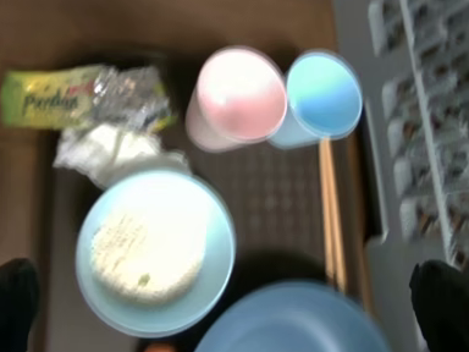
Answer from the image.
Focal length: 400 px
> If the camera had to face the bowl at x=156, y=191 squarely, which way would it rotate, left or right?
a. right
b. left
b. left
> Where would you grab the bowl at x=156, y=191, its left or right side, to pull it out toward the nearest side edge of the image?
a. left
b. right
a. left
